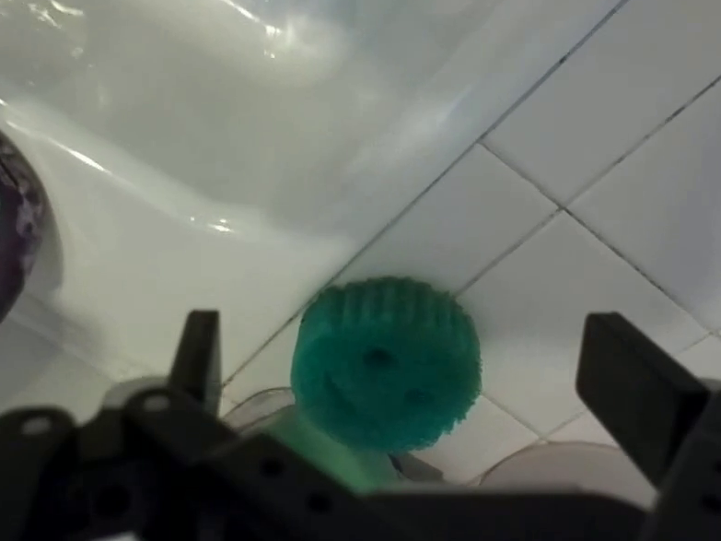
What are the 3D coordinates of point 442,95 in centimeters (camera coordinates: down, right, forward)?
(-7.9, 3.6, 31.0)

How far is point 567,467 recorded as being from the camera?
409 mm

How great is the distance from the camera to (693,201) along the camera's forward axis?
1.089 ft

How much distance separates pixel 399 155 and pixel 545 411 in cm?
18.0

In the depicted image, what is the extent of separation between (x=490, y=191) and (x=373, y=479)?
0.597 ft

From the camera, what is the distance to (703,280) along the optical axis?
0.354 m

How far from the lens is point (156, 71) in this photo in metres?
0.423

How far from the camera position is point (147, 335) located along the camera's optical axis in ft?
1.294

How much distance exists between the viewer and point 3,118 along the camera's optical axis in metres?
0.328

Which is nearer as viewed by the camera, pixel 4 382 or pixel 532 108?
pixel 532 108

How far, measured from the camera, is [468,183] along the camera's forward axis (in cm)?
33.2

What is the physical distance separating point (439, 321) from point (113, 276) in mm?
184

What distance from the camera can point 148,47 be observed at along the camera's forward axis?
1.430 feet

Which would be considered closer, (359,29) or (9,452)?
(9,452)

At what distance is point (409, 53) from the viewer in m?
0.384

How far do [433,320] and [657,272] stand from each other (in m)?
0.113

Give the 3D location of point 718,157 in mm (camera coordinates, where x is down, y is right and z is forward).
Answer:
(-50, 157, 320)

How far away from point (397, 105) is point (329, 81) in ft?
0.466

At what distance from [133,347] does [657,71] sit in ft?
1.014

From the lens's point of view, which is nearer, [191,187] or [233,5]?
[191,187]

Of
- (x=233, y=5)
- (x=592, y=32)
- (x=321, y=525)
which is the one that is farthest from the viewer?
(x=233, y=5)

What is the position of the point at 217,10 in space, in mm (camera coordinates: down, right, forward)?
(-182, -100, 460)

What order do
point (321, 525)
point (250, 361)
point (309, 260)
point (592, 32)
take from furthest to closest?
1. point (250, 361)
2. point (309, 260)
3. point (592, 32)
4. point (321, 525)
